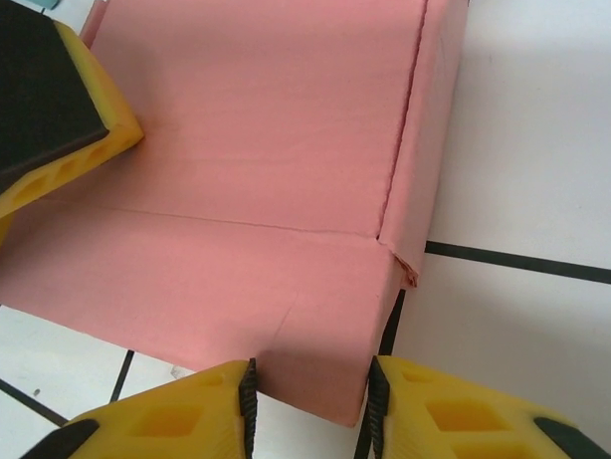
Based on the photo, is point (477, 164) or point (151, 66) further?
point (151, 66)

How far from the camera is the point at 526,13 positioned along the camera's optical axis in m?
0.136

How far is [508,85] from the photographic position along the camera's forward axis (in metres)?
0.131

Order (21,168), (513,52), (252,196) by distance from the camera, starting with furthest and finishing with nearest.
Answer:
(513,52), (252,196), (21,168)

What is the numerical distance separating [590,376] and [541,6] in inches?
4.72

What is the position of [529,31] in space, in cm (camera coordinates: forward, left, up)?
(13.4, -7.7, 6.8)

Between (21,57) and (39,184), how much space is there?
1.24 inches

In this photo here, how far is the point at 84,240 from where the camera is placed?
135 mm

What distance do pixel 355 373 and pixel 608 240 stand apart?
0.079 m

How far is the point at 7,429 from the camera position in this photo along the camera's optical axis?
172 millimetres

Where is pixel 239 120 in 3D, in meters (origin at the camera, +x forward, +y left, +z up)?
(0.122, 0.020, 0.034)

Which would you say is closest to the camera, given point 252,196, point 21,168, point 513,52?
point 21,168

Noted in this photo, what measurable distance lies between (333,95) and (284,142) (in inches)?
0.76

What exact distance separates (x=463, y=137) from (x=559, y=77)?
3.4 cm

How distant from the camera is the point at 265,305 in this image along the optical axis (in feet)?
0.326

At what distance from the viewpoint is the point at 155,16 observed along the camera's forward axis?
0.156 m

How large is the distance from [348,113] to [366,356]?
6.3cm

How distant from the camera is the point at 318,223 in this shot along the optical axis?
10.1 centimetres

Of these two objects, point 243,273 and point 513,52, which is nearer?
point 243,273

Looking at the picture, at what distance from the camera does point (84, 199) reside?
0.462 ft

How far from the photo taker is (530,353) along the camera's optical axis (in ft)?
0.343

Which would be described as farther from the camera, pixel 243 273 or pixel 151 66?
pixel 151 66

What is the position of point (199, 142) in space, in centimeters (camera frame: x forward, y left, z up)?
(12.6, 3.4, 2.8)
